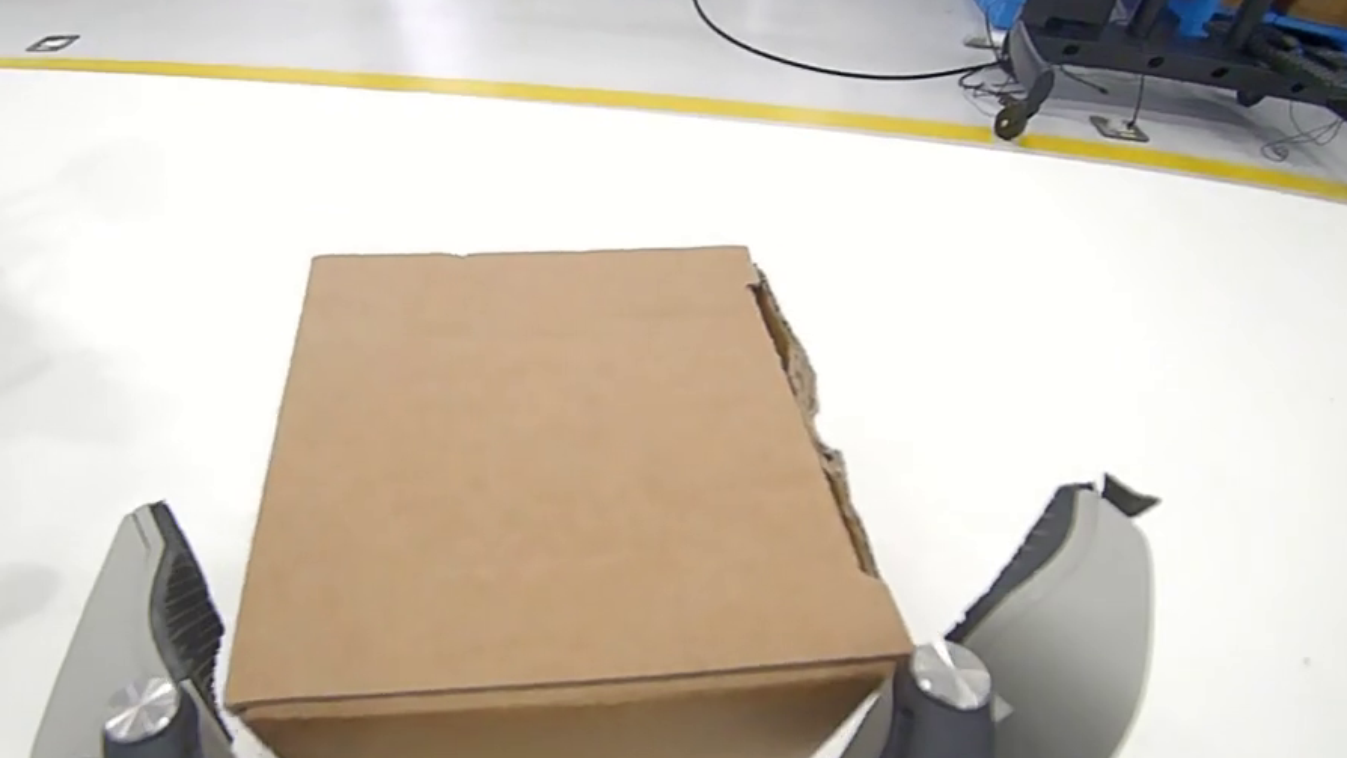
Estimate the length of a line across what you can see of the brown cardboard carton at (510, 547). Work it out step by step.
Physical span: about 7.8 cm
Opposite edges: (250, 554), (865, 539)
Span in pixels = sqrt((865 - 250)^2 + (554 - 539)^2) = 615 px
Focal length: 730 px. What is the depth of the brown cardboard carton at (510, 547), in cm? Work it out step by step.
Distance = focal length * physical span / span in pixels = 730 * 7.8 / 615 = 9.3 cm
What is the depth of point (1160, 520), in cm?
20.1
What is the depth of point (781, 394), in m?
0.107
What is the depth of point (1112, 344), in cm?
24.7
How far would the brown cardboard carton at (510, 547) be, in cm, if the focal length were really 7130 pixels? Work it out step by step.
Distance = focal length * physical span / span in pixels = 7130 * 7.8 / 615 = 90.4 cm
